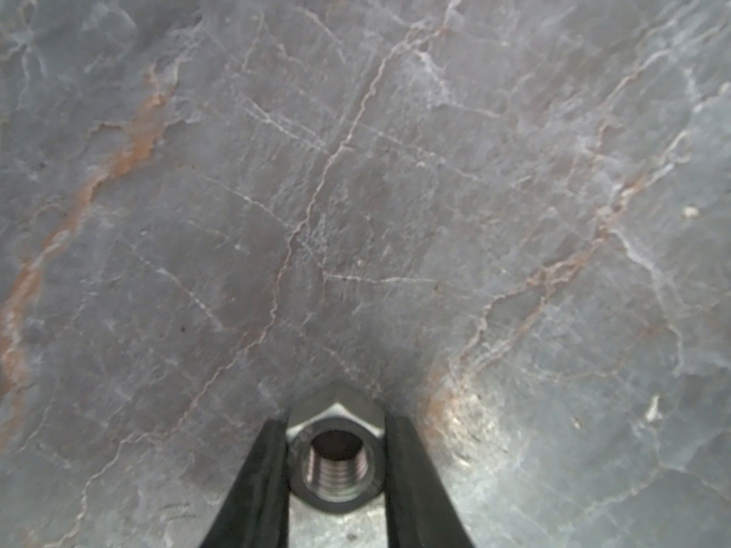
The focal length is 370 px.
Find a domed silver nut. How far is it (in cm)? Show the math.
Position in the image: (337, 461)
Edges: (288, 450), (383, 447)
Size in the image = sqrt((383 - 288)^2 + (450 - 447)^2) = 95 px
Physical size: about 2.2 cm
Distance = focal length * physical size / size in the image = 370 * 2.2 / 95 = 8.6 cm
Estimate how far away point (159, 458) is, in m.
0.10
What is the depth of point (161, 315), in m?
0.09
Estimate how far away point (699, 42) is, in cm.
8.6
